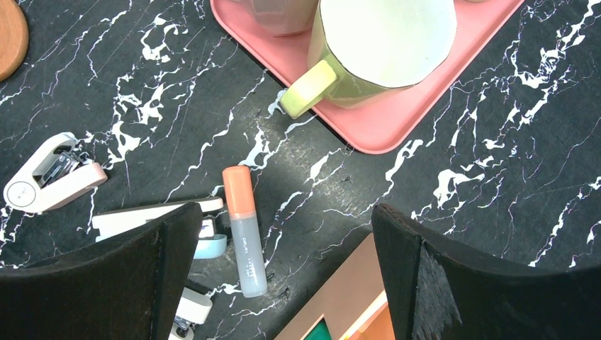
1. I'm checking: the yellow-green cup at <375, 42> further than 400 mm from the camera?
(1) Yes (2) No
2
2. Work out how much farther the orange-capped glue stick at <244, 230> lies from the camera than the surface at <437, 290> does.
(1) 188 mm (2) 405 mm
1
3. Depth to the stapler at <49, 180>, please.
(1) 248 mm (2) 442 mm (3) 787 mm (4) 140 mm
1
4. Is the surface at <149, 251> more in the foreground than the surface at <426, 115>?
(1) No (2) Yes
2
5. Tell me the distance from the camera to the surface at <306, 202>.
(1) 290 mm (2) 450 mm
1
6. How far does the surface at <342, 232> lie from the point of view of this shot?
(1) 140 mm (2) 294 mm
2
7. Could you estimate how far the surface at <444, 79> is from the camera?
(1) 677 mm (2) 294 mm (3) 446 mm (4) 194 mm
2
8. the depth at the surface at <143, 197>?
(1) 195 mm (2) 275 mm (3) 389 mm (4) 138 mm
2
